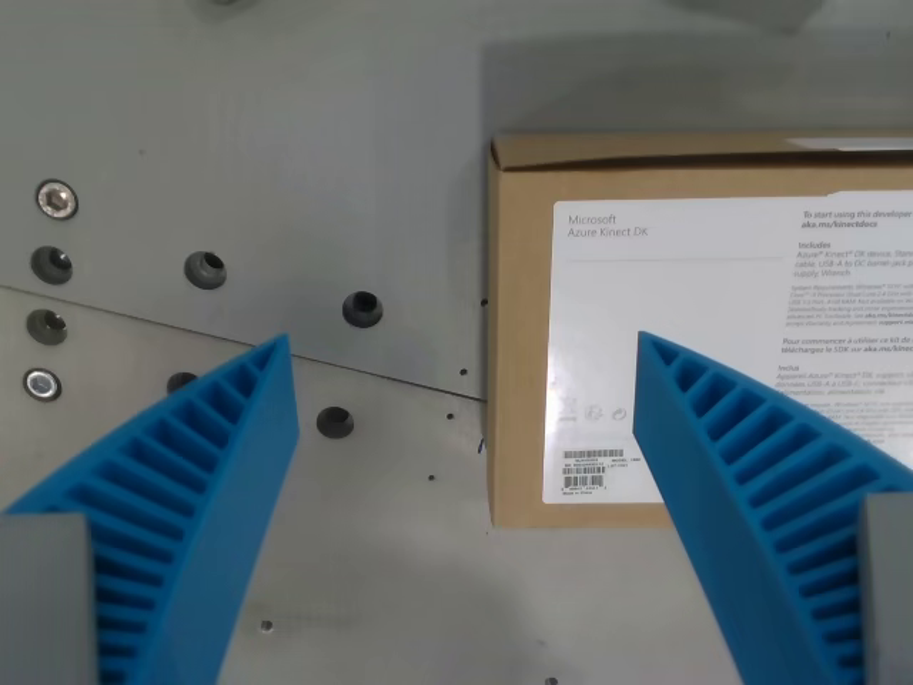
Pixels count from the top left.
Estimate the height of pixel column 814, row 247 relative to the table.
6.1 cm.
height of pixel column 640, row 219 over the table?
6.1 cm.
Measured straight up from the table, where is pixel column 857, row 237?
6.1 cm.
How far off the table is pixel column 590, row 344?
6.1 cm.
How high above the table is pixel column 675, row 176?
6.0 cm.
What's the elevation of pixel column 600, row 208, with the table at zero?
6.1 cm.
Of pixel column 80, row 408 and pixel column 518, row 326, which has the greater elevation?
Pixel column 518, row 326.
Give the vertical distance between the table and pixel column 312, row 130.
0.0 cm.
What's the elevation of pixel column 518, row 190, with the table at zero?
6.0 cm.
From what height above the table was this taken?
36.1 cm.
